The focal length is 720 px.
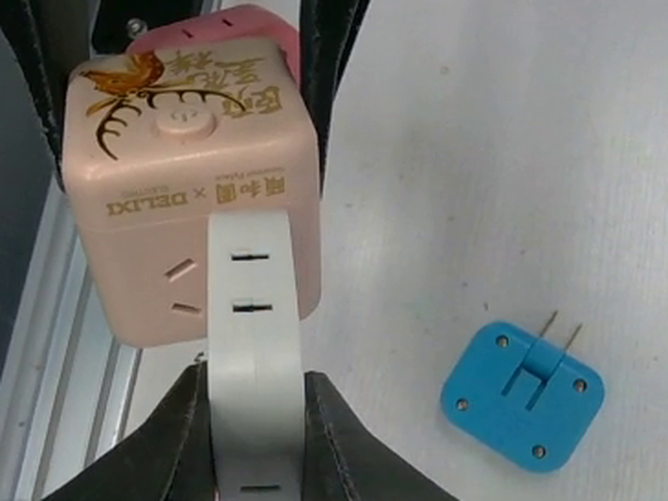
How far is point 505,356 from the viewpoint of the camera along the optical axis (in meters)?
0.347

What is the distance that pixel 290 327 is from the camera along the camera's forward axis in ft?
0.416

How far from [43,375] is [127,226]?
0.988ft

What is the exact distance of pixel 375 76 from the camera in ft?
1.387

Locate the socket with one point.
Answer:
[189, 199]

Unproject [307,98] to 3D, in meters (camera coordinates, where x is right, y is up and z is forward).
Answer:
(-0.007, 0.037, 0.180)

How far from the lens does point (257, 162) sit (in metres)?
0.156

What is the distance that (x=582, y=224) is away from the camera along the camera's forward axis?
0.372m

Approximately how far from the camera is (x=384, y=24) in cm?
43.1

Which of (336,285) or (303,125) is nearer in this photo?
(303,125)

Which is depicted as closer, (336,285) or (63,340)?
(336,285)

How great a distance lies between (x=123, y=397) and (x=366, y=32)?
25.4 centimetres

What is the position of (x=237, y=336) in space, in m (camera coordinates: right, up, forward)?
(-0.017, -0.015, 0.125)

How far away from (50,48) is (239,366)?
10.0cm

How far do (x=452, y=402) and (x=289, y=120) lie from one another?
0.736ft

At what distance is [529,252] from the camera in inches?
14.73

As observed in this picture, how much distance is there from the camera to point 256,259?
13.8 centimetres

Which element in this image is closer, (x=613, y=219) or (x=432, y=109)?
(x=613, y=219)
